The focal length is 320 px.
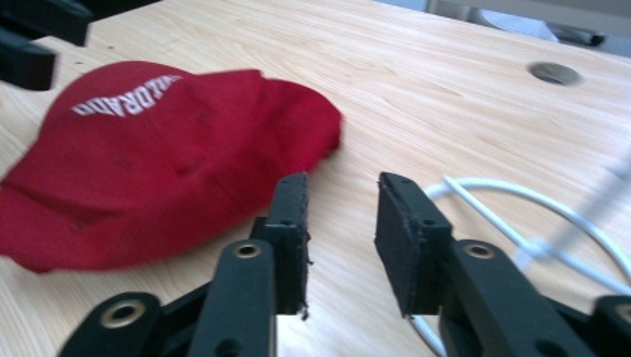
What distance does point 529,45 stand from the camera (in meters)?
0.386

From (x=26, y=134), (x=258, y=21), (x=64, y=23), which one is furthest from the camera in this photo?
(x=258, y=21)

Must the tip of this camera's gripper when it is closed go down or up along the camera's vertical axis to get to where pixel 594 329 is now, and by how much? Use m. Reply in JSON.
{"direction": "down", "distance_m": 0.022}

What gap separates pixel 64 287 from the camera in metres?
0.180

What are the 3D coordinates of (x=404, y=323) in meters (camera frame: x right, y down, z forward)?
(0.045, 0.074, 0.163)

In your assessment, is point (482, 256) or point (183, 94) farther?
point (183, 94)

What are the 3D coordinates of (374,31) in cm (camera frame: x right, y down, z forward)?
(7.7, -19.0, 41.8)

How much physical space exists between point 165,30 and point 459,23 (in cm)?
39.8

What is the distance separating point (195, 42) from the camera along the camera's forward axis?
40.6 centimetres

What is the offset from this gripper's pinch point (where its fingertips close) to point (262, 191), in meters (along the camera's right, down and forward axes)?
(-0.039, 0.001, 0.072)

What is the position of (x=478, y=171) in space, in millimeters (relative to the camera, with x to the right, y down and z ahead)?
(121, -5, 238)

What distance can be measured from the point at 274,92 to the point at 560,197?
8.21 inches

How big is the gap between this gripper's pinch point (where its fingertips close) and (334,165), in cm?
13.3

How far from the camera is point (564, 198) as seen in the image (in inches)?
8.60

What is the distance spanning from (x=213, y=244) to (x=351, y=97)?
19.0 centimetres

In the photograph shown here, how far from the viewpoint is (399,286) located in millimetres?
90

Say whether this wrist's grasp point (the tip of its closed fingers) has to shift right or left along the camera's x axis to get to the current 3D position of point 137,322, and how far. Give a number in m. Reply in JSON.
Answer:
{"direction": "left", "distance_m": 0.039}

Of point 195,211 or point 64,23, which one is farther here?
point 64,23

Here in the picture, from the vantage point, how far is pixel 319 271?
18.5 centimetres

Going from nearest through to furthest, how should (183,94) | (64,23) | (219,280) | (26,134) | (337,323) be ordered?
(219,280)
(337,323)
(64,23)
(183,94)
(26,134)

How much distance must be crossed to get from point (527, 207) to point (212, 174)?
201mm

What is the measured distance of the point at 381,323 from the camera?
16.4 cm

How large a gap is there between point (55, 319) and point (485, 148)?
0.302 m

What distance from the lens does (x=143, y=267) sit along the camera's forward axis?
188mm

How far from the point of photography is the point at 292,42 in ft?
1.315

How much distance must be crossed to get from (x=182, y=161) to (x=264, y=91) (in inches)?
2.85

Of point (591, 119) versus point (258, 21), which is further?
point (258, 21)
